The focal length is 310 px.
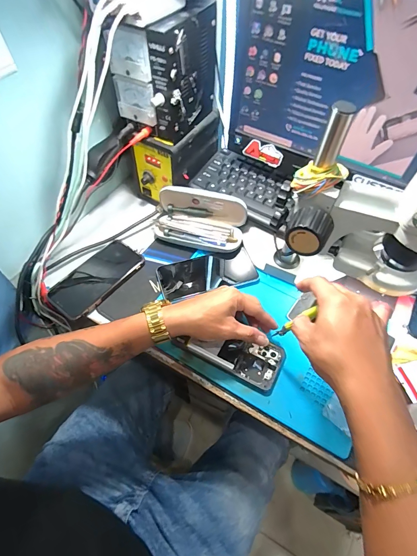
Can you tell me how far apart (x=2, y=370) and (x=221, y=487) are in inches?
14.81

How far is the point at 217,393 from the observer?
428 millimetres

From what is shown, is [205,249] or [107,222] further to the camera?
[107,222]

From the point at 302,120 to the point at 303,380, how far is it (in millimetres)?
388

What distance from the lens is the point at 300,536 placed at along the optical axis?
85.6 centimetres

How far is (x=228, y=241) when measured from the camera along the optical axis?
0.562 meters

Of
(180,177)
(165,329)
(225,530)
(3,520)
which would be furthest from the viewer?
(180,177)

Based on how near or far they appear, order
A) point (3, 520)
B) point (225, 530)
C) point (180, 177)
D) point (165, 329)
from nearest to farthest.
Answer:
point (3, 520) < point (165, 329) < point (225, 530) < point (180, 177)

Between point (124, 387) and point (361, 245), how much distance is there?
19.69 inches

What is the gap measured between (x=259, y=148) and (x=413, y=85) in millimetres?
223

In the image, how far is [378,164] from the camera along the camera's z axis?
471 mm

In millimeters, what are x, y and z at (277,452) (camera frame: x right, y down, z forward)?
(122, 316, 532)

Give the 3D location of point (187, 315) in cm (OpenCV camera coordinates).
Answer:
(-2.9, 5.2, 40.1)

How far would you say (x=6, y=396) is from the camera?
35.5 cm

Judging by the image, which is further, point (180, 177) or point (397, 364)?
point (180, 177)

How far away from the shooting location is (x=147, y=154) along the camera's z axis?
56.3cm

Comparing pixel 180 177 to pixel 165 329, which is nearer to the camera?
pixel 165 329

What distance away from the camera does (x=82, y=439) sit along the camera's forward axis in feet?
1.725

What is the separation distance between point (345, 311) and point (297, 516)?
0.929 meters

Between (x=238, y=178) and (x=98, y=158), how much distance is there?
0.827 ft

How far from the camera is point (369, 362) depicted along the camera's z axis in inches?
9.92

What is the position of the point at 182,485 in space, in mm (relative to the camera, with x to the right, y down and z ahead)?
(-46, 354, 497)

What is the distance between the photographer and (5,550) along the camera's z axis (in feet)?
0.818
